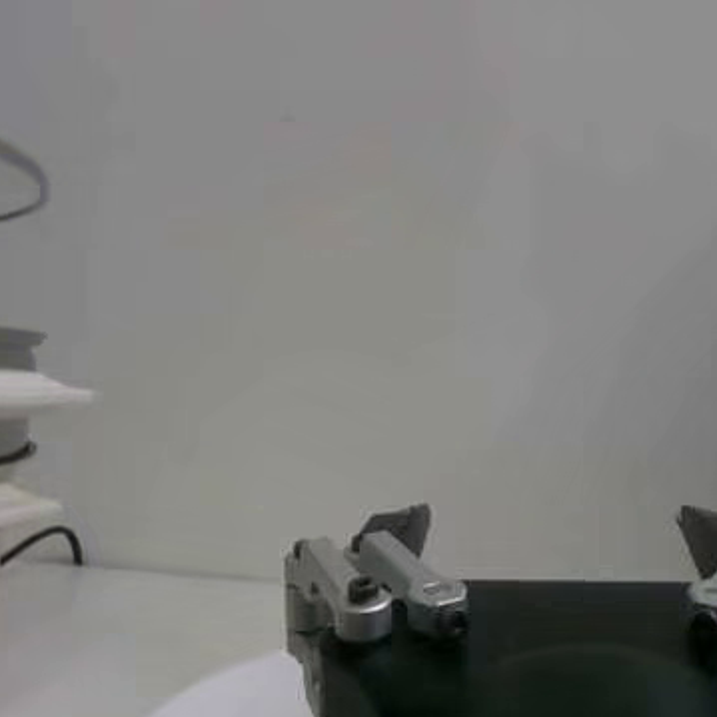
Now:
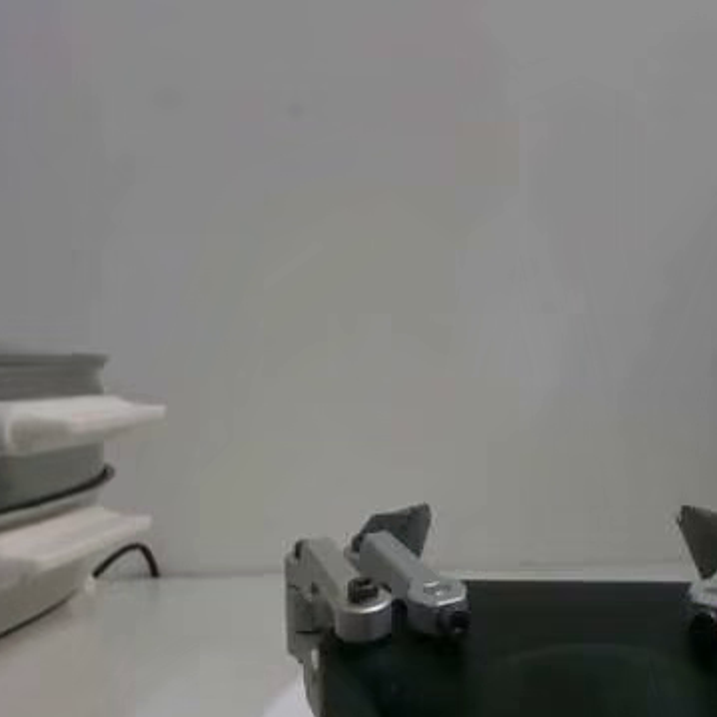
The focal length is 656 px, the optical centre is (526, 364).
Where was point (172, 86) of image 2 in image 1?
[169, 78]
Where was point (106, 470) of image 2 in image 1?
[28, 447]
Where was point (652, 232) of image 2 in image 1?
[622, 281]
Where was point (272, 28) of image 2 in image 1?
[276, 36]
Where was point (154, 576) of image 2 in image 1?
[77, 563]
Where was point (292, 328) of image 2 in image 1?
[254, 330]
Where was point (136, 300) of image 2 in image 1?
[101, 282]
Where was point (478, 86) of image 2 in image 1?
[470, 118]
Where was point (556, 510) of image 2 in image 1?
[494, 545]
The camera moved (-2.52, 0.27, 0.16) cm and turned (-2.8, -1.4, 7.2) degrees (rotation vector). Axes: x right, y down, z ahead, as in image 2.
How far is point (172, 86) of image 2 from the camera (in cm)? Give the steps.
Match in image 1: (169, 78)
Lens distortion: small
With the camera's turn undone = (169, 78) rotated by (2.8, 1.4, -7.2) degrees = (147, 90)
Parallax in x = 147 - 172 = -25 px
Pixels from centre = 147 - 526 = -379 px
Depth = (focal length · move right - pixels from centre · move ahead) / parallax = (656 · (-2.52) - (-379) · 0.16) / (-25) = (-1653.12 - (-60.64)) / (-25) = -1592.48 / (-25) = 63.7 cm
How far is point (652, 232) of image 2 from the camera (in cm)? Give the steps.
Match in image 1: (622, 281)
Lens distortion: small
With the camera's turn undone = (622, 281) rotated by (2.8, 1.4, -7.2) degrees = (626, 235)
Parallax in x = 626 - 652 = -26 px
Pixels from centre = 626 - 526 = 100 px
Depth = (focal length · move right - pixels from centre · move ahead) / parallax = (656 · (-2.52) - 100 · 0.16) / (-26) = (-1653.12 - 16) / (-26) = -1669.12 / (-26) = 64.2 cm
